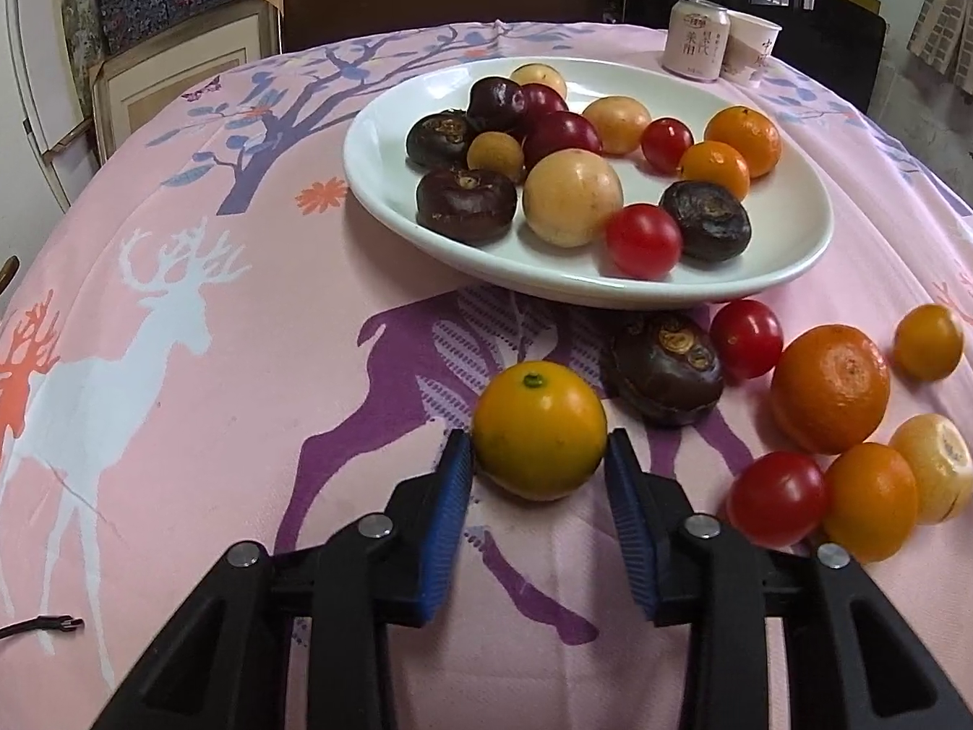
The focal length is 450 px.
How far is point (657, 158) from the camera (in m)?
0.22
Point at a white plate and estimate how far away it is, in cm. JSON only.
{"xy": [789, 208], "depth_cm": 20.6}
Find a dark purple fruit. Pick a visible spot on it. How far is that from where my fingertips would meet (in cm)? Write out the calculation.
Where the fingertips would meet: pixel (534, 449), depth ≈ 13.1 cm
Dark purple fruit: pixel (463, 204), depth ≈ 16.7 cm
Forward = object depth - fingertip depth = 16.7 - 13.1 = 3.6 cm
Right of the fingertips ≈ -2.8 cm
Down from the fingertips ≈ -8.5 cm
Distance = √(forward² + right² + down²) = √(3.6² + (-2.8)² + (-8.5)²) = 9.6 cm
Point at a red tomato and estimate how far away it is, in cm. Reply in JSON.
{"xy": [781, 498], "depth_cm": 10.2}
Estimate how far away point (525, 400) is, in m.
0.11
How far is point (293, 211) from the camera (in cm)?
20.7
